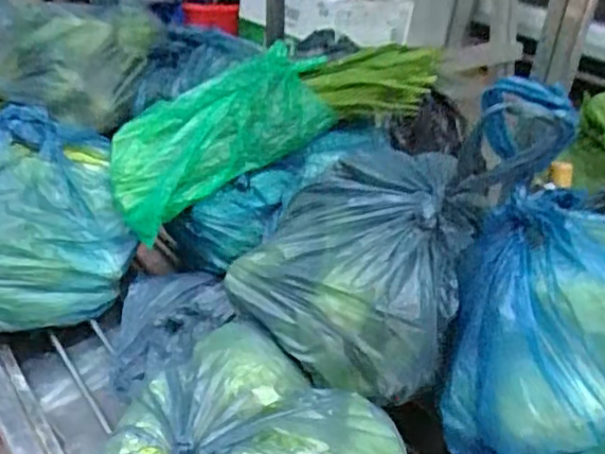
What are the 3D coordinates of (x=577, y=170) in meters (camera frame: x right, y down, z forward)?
(0.394, -0.075, 0.983)

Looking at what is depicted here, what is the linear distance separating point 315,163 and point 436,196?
0.837ft

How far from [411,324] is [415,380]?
0.064 m

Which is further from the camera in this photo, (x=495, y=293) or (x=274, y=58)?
(x=274, y=58)

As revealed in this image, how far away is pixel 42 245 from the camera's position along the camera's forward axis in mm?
781

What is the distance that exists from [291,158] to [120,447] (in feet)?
1.433

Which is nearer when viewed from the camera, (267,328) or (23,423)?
(267,328)

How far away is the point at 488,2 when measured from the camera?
242.3 centimetres

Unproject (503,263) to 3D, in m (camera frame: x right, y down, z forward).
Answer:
(0.165, 0.033, 0.548)

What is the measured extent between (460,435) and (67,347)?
517mm

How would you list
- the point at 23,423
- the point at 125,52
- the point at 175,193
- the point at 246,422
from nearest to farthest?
1. the point at 246,422
2. the point at 23,423
3. the point at 175,193
4. the point at 125,52

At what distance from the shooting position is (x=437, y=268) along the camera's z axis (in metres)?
0.559

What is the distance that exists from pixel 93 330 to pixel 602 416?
0.591m

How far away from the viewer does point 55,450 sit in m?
0.648

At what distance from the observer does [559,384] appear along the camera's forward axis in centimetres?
49.7

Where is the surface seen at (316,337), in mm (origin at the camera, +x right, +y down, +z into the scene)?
(11, 93, 528)

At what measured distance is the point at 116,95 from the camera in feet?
3.761

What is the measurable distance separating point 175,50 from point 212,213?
14.62 inches

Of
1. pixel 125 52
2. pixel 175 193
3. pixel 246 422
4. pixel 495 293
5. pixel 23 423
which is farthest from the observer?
pixel 125 52

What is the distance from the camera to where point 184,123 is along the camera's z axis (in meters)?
0.825

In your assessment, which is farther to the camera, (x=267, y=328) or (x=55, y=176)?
(x=55, y=176)

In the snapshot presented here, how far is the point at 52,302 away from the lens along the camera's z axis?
79.4 centimetres

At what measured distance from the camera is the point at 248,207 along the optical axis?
79.9cm
